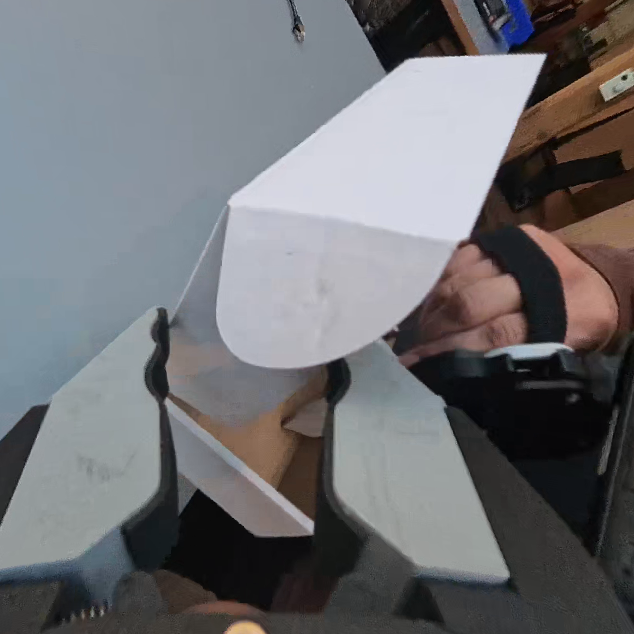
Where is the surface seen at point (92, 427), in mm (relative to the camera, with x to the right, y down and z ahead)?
(-46, 23, 78)

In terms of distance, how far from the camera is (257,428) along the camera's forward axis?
24.9cm

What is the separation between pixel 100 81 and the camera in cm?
38.4

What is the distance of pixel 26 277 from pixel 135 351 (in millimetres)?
236

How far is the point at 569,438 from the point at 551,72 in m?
5.167

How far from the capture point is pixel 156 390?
0.096 meters

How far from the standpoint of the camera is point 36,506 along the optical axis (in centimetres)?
6.1

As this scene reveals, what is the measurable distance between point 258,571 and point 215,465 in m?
0.285

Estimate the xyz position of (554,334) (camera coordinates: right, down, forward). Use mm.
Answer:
(103, 10, 213)

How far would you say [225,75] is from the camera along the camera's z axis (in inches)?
21.13

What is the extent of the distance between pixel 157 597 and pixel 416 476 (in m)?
0.047

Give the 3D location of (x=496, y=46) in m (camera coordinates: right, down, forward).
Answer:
(0.773, -1.209, 2.232)

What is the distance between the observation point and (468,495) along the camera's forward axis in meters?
0.075

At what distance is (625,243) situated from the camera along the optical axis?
479.2 cm

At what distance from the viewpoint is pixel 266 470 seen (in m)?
0.243

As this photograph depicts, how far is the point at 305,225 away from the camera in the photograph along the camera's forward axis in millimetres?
86
